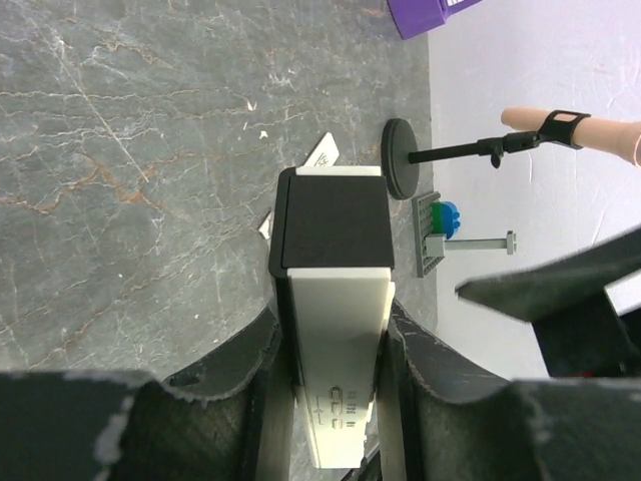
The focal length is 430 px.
Comparing the spot at pixel (314, 163) and the spot at pixel (548, 241), the smaller distance from the camera belongs to the spot at pixel (314, 163).
In this photo, of the spot at pixel (35, 321) and the spot at pixel (219, 91), the one closer to the camera is the spot at pixel (35, 321).
The estimated depth of the spot at pixel (195, 129) from the camera is 29.2 cm.
